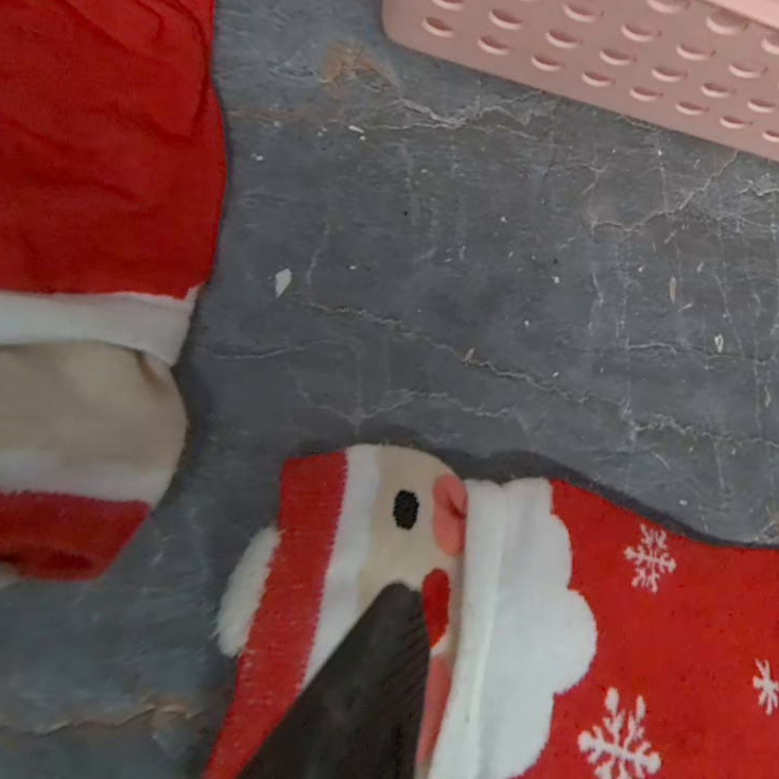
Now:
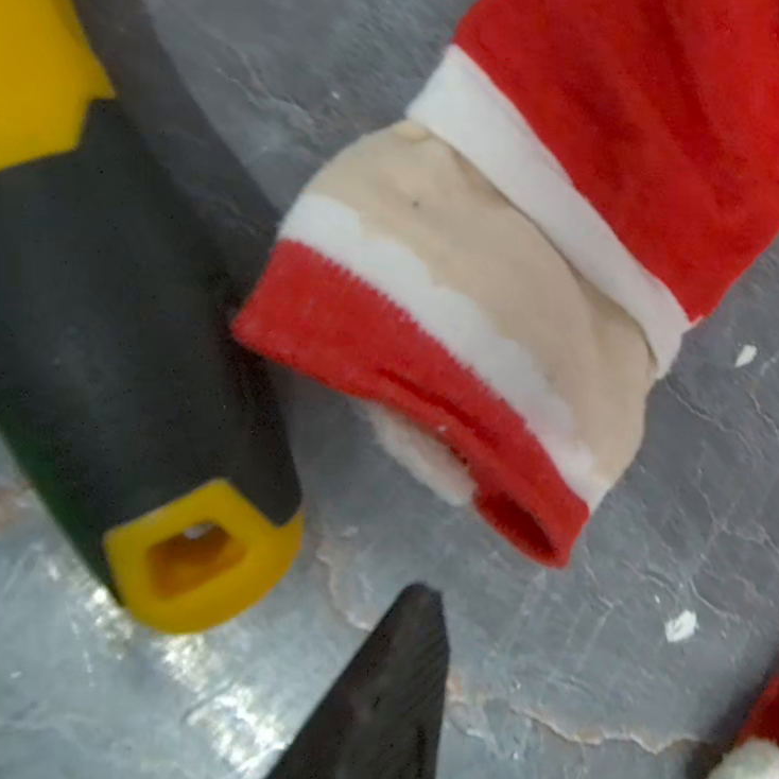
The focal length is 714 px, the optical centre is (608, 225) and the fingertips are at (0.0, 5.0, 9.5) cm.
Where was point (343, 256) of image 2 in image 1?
out of view
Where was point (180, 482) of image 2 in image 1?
out of view
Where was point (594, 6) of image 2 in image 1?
out of view
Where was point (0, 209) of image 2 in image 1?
out of view
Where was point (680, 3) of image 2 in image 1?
out of view
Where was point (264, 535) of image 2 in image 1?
out of view
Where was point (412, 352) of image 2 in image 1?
out of view
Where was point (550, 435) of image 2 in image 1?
[42, 481]
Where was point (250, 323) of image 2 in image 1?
out of view
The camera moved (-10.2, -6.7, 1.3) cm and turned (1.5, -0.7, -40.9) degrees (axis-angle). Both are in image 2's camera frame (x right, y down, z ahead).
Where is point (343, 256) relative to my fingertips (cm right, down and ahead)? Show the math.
Match in image 1: out of view, so can't triangulate
Depth: about 10.7 cm
Right of the camera = (x - centre x) * depth / focal length = (343 - 608) * 10.7 / 714 = -4.0 cm
Down from the camera = (y - centre y) * depth / focal length = (256 - 225) * 10.7 / 714 = 0.5 cm
Offset = (right, down, depth) - fingertips = (-4.0, 0.5, 10.7) - (0.0, 5.0, 9.5) = (-4.0, -4.5, 1.2) cm
Would the fingertips close on that exact spot? no
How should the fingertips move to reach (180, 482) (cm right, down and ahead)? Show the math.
Match in image 1: out of view, so can't triangulate
Depth: about 9.5 cm
Right of the camera: about -5.7 cm
Down from the camera: about 3.2 cm
Offset = (right, down, depth) - fingertips = (-5.7, 3.2, 9.5) - (0.0, 5.0, 9.5) = (-5.7, -1.8, 0.0) cm
Would the fingertips close on that exact spot? no
